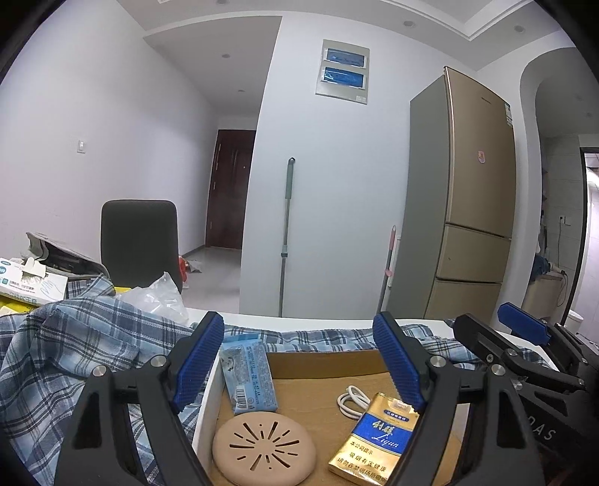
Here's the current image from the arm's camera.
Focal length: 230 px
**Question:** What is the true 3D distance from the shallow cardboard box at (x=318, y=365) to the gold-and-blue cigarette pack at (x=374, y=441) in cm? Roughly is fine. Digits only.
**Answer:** 12

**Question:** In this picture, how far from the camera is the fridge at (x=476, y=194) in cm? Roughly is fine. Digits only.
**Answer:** 79

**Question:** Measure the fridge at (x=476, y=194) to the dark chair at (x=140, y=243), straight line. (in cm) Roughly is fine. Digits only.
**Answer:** 145

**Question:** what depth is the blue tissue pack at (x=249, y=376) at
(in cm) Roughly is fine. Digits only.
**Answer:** 18

